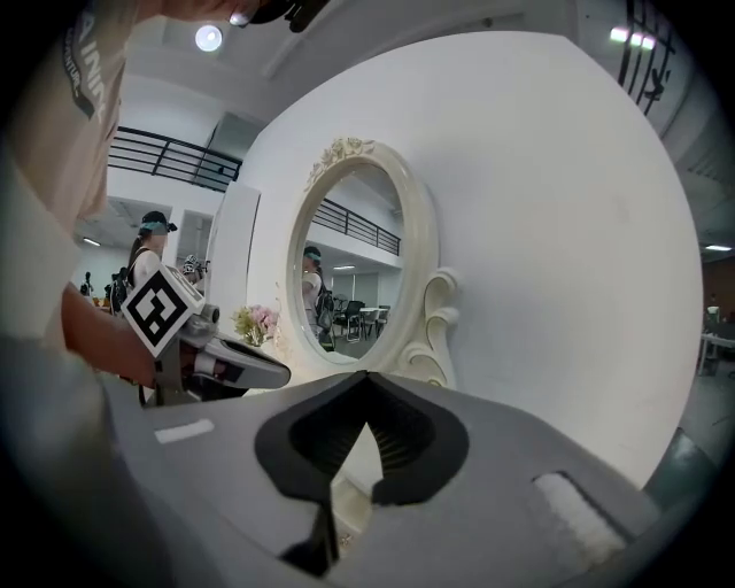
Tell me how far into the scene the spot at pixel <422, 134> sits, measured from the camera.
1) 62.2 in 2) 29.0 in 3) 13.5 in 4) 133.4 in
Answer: 3
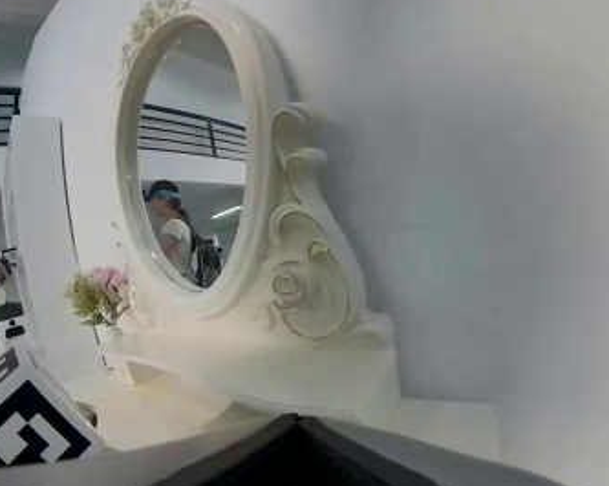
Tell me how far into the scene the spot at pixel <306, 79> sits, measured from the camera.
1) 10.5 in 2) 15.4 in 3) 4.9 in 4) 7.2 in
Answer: 2
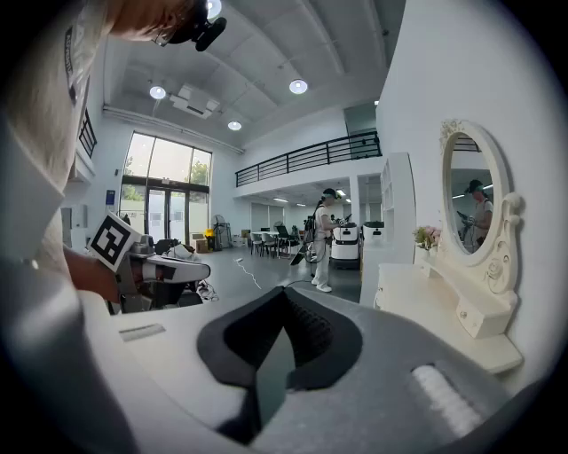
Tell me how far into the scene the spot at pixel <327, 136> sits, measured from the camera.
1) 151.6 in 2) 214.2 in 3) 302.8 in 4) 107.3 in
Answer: 1
